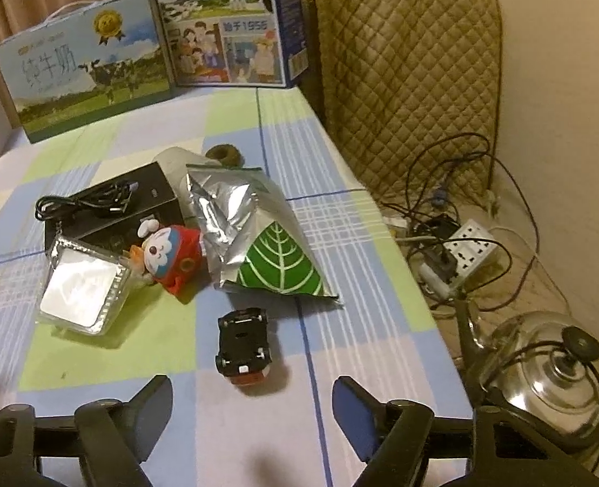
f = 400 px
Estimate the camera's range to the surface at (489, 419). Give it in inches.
3.1 in
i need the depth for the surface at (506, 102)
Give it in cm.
77.7 cm
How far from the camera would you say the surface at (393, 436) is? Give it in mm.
76 mm
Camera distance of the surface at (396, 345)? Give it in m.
0.264 m
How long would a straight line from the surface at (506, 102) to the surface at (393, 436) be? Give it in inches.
35.6 in
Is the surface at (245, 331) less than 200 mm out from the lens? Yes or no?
no
